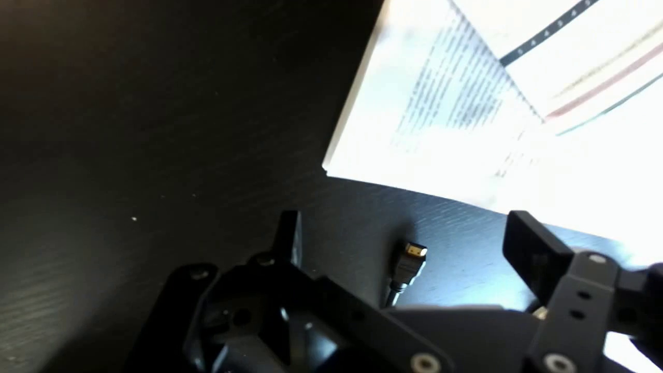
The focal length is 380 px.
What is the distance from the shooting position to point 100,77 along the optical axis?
0.638 feet

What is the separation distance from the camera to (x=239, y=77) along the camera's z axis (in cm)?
19.9

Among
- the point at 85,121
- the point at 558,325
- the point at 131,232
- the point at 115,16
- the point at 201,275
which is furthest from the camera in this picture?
the point at 131,232

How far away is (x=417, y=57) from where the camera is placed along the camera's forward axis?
7.71 inches

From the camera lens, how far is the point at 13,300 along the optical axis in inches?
11.60

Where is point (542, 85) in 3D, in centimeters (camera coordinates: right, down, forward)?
(11.3, -5.6, 20.6)

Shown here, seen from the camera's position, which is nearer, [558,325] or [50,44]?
[558,325]

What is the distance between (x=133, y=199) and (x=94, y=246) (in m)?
0.057

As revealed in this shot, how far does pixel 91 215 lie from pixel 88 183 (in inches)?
1.07

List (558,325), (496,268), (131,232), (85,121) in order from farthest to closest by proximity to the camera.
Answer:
(496,268), (131,232), (85,121), (558,325)

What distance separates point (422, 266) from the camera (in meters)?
0.281

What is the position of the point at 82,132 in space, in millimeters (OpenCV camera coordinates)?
(-140, -31, 212)

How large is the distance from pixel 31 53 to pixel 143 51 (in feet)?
0.176

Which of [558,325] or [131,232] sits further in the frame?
[131,232]

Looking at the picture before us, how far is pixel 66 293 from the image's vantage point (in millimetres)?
294

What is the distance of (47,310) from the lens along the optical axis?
305 mm

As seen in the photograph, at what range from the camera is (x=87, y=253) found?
269 mm

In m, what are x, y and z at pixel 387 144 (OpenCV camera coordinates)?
(0.032, -0.026, 0.227)

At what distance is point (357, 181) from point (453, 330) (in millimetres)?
159

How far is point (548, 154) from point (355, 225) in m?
0.131

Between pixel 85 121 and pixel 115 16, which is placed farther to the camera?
pixel 85 121

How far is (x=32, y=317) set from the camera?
0.309 meters

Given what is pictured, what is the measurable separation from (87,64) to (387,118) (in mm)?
158
